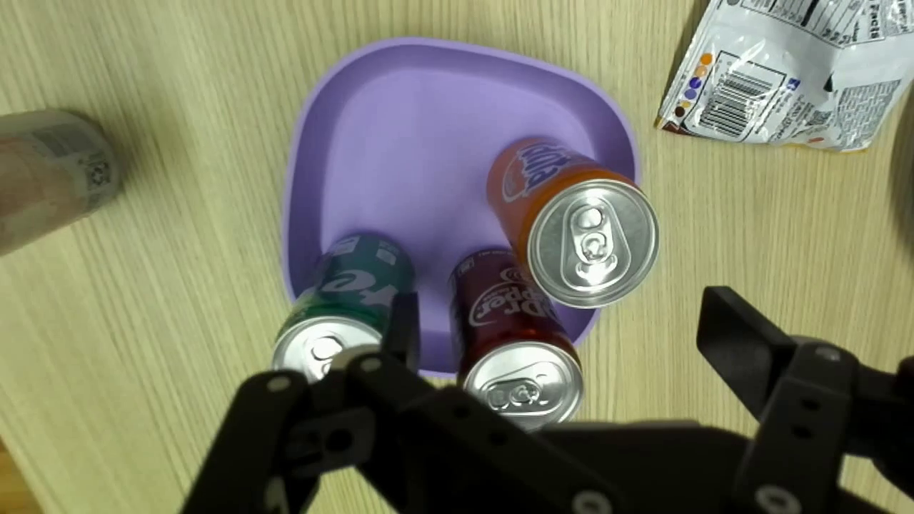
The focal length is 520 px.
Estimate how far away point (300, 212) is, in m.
0.286
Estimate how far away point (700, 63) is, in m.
0.278
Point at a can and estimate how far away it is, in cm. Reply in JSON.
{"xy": [575, 215], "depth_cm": 19.8}
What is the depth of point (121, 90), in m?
0.273
